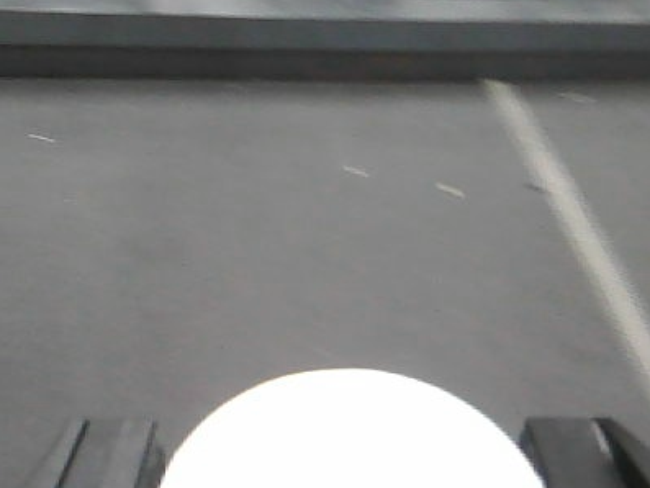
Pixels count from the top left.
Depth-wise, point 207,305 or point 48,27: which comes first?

For point 207,305 versus point 48,27, closer to the camera is point 207,305.

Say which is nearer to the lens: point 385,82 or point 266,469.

For point 385,82 versus point 266,469, closer to the camera is point 266,469.

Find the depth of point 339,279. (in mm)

The distance between the lens and point 339,279 is 688 mm.

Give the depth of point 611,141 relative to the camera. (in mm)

From where the picture was taken, point 611,141 is about 892 mm away.

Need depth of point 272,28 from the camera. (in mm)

From the lens, point 272,28 is about 909 mm away.

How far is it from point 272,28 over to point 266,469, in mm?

distance from point 272,28 to point 266,469 is roughly 844 mm

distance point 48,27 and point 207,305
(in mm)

The real-world distance between point 48,27 and point 207,305 is approximately 393 mm.

